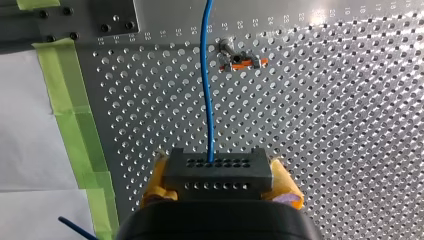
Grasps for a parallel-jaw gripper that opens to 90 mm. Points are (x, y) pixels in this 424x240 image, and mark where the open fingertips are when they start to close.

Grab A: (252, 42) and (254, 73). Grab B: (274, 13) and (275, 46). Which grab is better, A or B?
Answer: A

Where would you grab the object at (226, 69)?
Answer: [[238, 43], [241, 76]]

